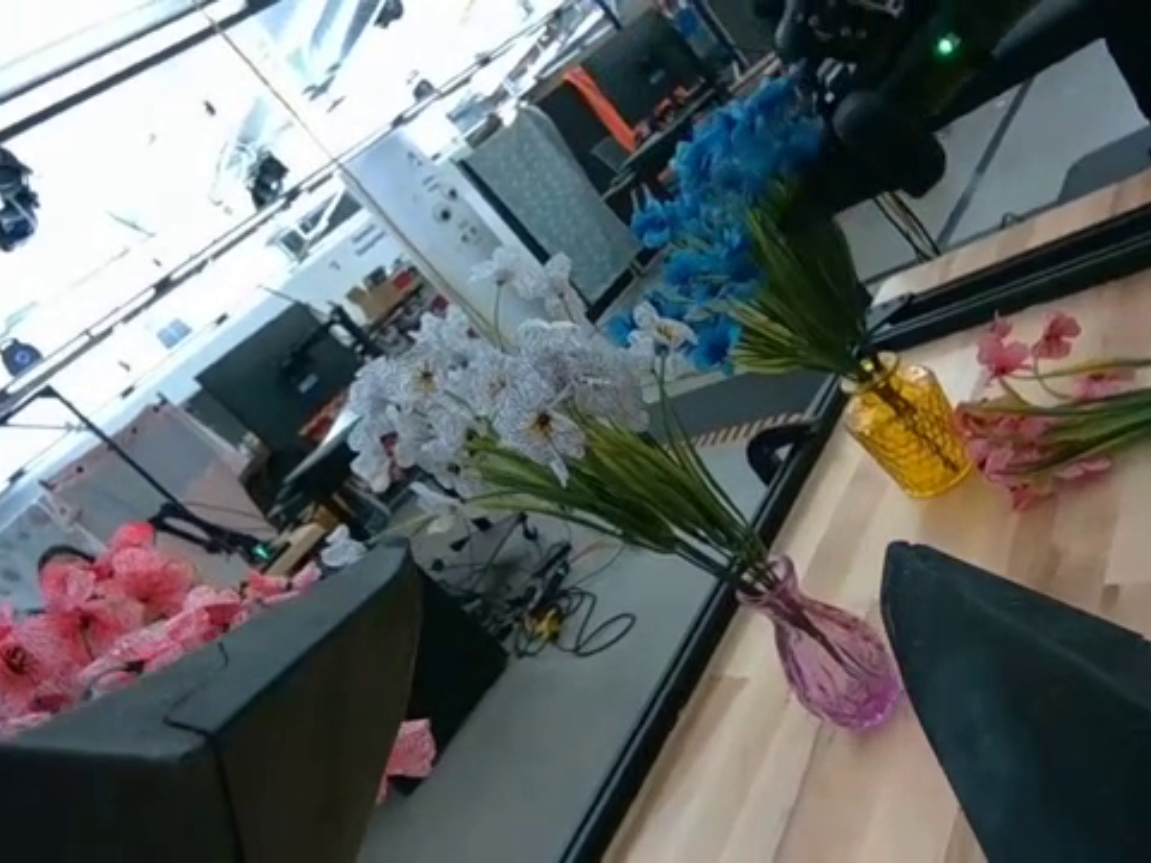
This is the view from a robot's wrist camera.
What distance is the yellow vase at pixel x=900, y=423 from the camera at? Give it in cm. 55.6 centimeters
wondering how long the yellow vase at pixel x=900, y=423 is
Give it in cm. 9.8 centimeters
Can I get the width of the yellow vase at pixel x=900, y=423? Give it in cm. 6.5 centimeters
